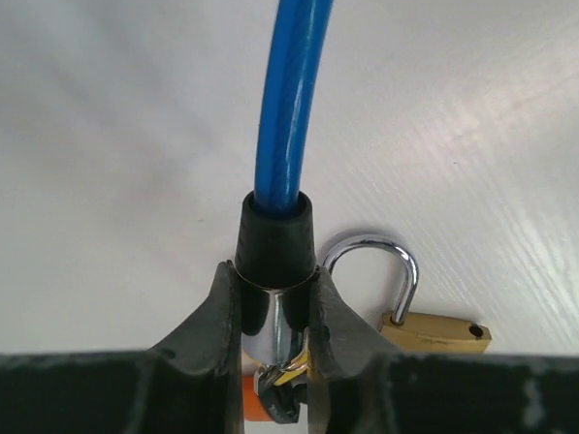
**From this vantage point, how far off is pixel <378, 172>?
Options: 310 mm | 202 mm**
202 mm

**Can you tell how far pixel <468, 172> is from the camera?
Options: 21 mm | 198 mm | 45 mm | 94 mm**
198 mm

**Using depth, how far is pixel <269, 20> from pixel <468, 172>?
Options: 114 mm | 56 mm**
114 mm

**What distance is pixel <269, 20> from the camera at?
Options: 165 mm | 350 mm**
165 mm

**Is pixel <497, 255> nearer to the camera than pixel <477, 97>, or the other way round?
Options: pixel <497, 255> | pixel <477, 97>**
pixel <477, 97>

